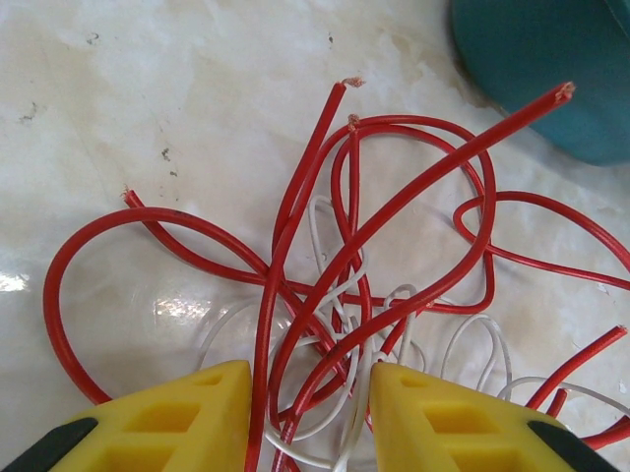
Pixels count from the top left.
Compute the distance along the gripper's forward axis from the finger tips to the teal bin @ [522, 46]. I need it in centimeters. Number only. 9.9
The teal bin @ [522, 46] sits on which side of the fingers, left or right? right
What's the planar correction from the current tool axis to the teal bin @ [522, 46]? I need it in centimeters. right 8.2 and up 7.4
